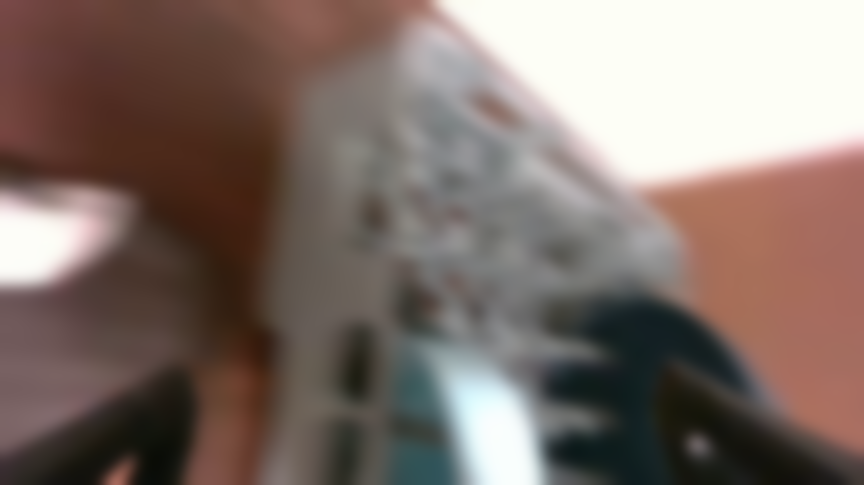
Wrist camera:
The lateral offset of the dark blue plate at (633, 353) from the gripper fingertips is 7 inches to the right.
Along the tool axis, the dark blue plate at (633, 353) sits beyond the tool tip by 9 inches.
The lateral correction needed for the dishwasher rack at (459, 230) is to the right.
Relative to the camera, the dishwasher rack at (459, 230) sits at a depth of 14 inches.
